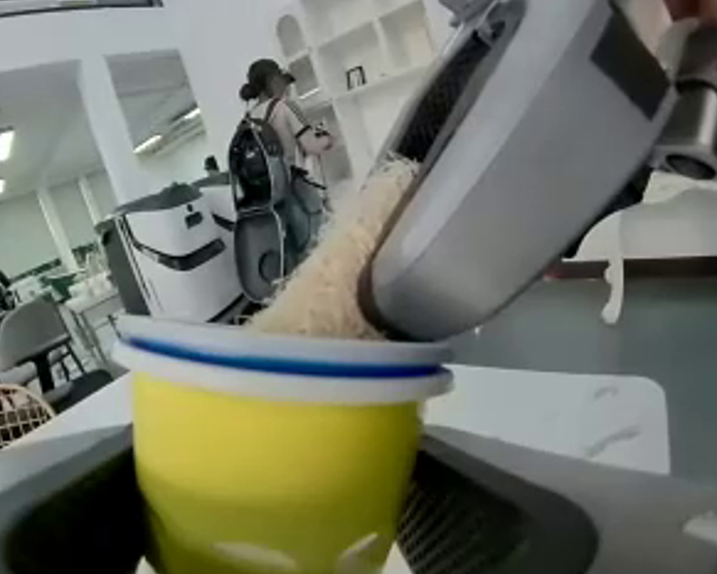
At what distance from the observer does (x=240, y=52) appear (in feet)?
7.721

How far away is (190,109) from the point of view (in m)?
4.705

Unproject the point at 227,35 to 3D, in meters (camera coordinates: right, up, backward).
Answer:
(-0.924, 1.940, -2.339)

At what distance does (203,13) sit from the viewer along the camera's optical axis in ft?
7.717

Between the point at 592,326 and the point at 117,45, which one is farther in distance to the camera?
the point at 117,45

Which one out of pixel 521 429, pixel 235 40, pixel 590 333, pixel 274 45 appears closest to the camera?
pixel 521 429

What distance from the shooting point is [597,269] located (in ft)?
6.598

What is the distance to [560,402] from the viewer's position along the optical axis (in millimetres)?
327

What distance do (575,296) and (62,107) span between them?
4865mm

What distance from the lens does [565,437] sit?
11.45 inches

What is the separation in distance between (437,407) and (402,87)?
6.442 ft

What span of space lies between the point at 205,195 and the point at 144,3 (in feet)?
7.623

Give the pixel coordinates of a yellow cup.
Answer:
[282, 538]

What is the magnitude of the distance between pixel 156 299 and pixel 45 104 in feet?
9.440

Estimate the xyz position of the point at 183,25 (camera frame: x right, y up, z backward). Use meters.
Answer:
(-1.434, 2.304, -2.523)

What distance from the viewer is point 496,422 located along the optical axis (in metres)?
0.329

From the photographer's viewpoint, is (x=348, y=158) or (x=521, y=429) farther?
(x=348, y=158)

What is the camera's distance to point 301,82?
82.15 inches
